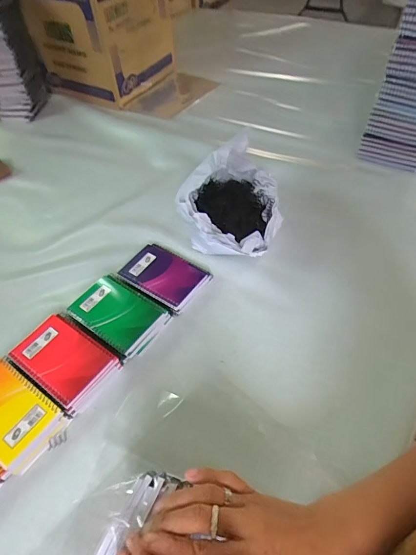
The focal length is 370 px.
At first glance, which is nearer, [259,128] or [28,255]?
[28,255]

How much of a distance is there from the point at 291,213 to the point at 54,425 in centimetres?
53.1

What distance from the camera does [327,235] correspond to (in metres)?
0.678

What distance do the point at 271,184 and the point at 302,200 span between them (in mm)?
126

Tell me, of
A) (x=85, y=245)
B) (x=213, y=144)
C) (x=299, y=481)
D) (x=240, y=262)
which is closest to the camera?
(x=299, y=481)

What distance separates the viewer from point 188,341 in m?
0.540

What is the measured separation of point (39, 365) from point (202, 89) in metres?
1.008

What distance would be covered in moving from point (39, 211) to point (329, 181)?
0.614m

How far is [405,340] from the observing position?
0.513m

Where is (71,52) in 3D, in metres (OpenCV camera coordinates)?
(-0.361, -0.592, 0.970)

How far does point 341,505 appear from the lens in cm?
29.9

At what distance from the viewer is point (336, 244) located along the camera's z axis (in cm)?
66.0

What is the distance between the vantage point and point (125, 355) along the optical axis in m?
0.510

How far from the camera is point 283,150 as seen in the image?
0.859 meters

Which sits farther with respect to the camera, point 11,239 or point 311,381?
point 11,239

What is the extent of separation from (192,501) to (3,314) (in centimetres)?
46.3

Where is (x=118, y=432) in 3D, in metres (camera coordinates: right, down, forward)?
(-0.112, 0.193, 0.459)

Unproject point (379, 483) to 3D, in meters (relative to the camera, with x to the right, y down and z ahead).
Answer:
(0.143, 0.172, 0.307)

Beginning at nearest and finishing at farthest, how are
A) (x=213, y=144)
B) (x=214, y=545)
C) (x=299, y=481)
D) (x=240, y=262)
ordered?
(x=214, y=545) → (x=299, y=481) → (x=240, y=262) → (x=213, y=144)

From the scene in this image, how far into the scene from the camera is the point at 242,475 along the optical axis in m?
0.428

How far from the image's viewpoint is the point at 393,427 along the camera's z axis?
445mm

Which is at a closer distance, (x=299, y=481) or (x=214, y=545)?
(x=214, y=545)

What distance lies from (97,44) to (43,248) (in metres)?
0.557
